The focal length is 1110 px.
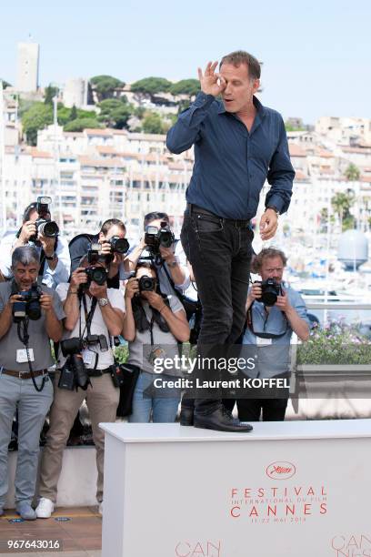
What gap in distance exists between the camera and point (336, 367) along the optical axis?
6.99 meters

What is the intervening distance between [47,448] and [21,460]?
0.73ft

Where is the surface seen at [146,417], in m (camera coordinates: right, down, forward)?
(-0.21, 0.76, 6.07)

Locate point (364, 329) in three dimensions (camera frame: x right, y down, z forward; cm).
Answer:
(127, 36, 789)

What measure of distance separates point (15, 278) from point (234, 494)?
2.05 meters

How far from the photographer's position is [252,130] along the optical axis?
446cm

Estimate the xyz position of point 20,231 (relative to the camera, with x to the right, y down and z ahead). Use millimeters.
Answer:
(-938, -266, 6312)

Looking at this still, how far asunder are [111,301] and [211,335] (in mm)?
1599

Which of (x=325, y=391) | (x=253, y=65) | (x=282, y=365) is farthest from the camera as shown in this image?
(x=325, y=391)

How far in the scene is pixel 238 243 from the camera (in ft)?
14.6

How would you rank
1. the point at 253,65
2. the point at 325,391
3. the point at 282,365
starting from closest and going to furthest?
the point at 253,65, the point at 282,365, the point at 325,391

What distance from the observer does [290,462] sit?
4312 millimetres

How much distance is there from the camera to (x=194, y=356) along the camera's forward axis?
4727 mm

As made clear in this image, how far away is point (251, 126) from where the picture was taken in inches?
176

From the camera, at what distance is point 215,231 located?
4398 millimetres

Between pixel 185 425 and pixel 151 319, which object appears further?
pixel 151 319

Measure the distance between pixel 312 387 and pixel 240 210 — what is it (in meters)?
2.70

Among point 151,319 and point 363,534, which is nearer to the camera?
point 363,534

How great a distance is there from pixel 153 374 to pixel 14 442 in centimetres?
89

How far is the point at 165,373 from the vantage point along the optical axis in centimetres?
519

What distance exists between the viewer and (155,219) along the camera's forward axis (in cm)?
634

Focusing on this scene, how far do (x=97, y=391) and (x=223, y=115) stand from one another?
6.88 ft
